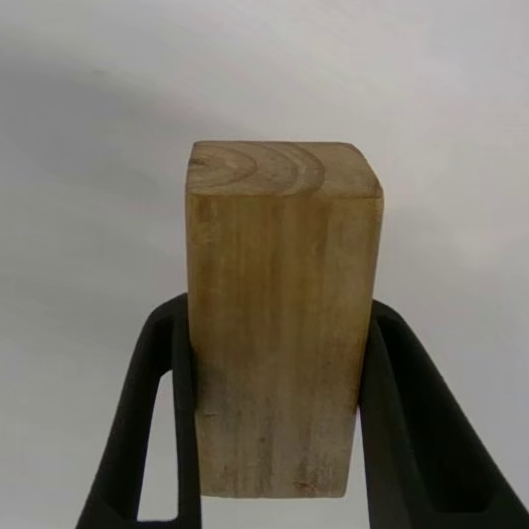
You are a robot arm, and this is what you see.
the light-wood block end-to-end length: 0.063 m
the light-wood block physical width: 0.029 m
